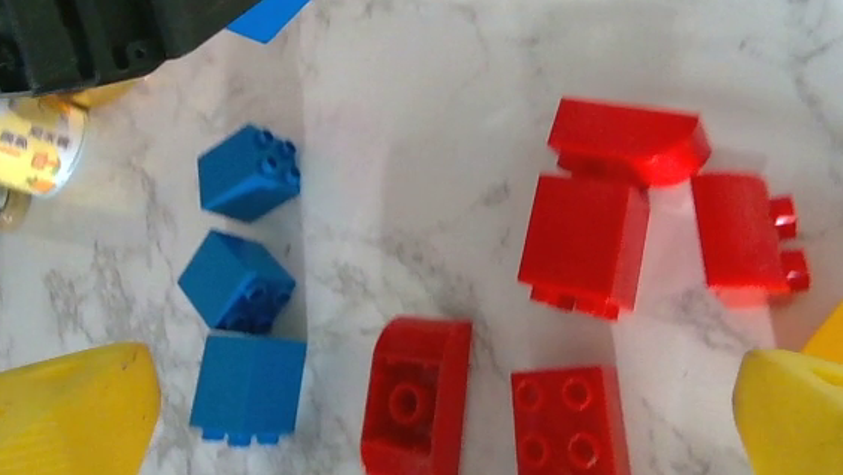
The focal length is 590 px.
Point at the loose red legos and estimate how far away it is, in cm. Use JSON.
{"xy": [584, 244], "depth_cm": 18.7}
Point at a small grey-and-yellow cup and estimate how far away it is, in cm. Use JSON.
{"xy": [26, 162], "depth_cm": 40.5}
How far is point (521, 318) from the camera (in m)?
0.222
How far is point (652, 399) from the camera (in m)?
0.191
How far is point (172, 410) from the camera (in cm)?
29.7
